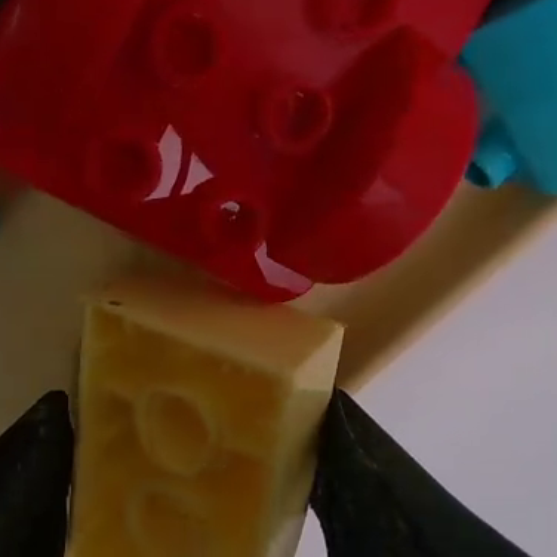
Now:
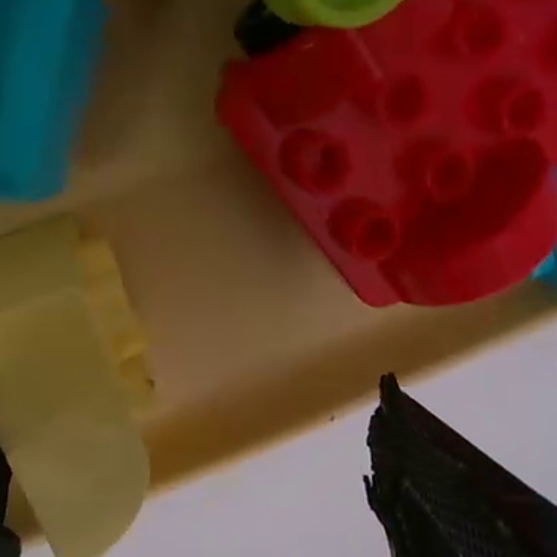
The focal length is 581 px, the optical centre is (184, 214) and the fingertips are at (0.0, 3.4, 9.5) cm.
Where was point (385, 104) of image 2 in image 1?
[171, 64]
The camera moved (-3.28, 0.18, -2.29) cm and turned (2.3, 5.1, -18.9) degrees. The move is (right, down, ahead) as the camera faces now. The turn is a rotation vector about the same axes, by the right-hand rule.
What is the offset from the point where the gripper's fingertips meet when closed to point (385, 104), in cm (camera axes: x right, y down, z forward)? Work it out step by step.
Match in image 1: (171, 64)
Lens distortion: small
With the camera's turn undone = (171, 64) rotated by (-2.3, -5.1, 18.9) degrees = (166, 83)
Disparity in x = 166 - 385 = -219 px
Pixels from centre = 166 - 184 = -18 px
Depth = (focal length * move right - pixels from centre * move ahead) / disparity = (581 * (-3.28) - (-18) * (-2.29)) / (-219) = (-1905.68 - 41.22) / (-219) = -1946.9 / (-219) = 8.9 cm
Right of the camera = (x - centre x) * depth / focal length = (385 - 184) * 8.9 / 581 = 3.1 cm
Down from the camera = (y - centre y) * depth / focal length = (104 - 214) * 8.9 / 581 = -1.7 cm
From the fingertips = (right, down, depth) - fingertips = (3.1, -1.7, 8.9) - (0.0, 3.4, 9.5) = (3.1, -5.1, -0.6) cm
Would the fingertips close on that exact spot? no
